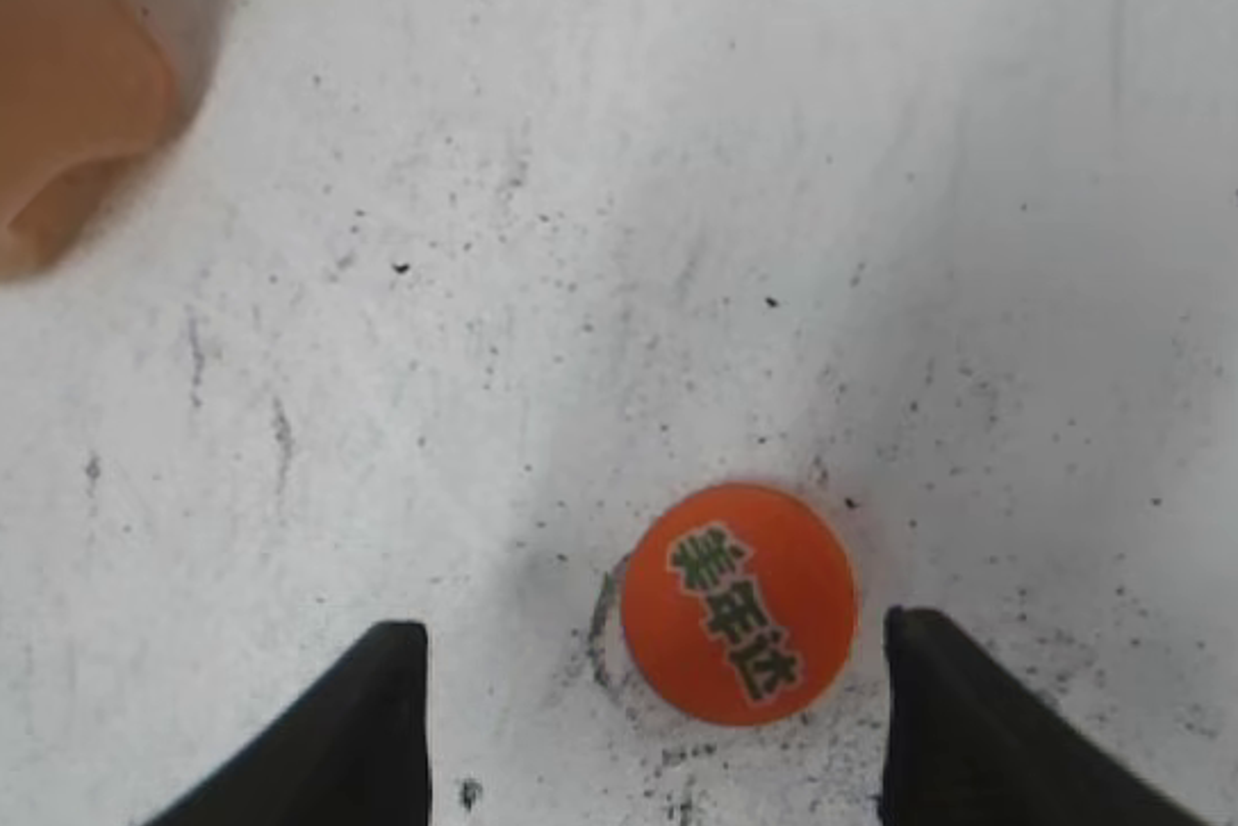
1. How wide does the round orange plastic cap at pixel (740, 608) measure?
[a] 21.9 centimetres [b] 2.9 centimetres [c] 11.1 centimetres [d] 5.6 centimetres
[b]
